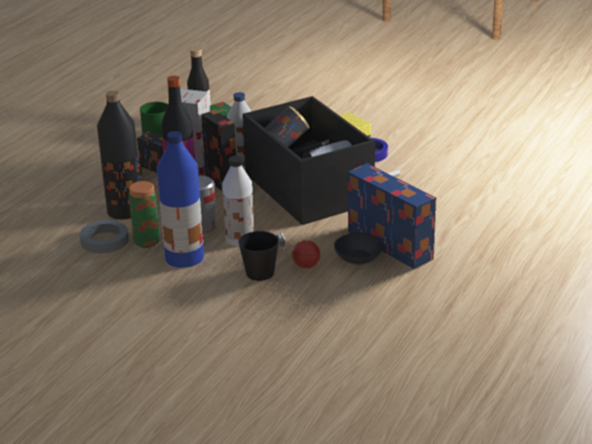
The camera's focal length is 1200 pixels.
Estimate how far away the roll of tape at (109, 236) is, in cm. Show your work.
Real span ≈ 11.1 cm
Edges: (80, 236), (128, 236)
Span in the image = 128 - 80 = 48 px
Distance from the camera = focal length · real span / span in the image = 1200 · 11.1 / 48 = 277.5 cm
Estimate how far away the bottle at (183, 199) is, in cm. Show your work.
Real span ≈ 8.4 cm
Edges: (160, 201), (199, 198)
Span in the image = √((199 - 160)² + (201 - 198)²) = 39 px
Distance from the camera = focal length · real span / span in the image = 1200 · 8.4 / 39 = 258.5 cm
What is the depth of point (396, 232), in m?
2.668
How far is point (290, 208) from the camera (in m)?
2.874
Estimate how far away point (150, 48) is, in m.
3.805
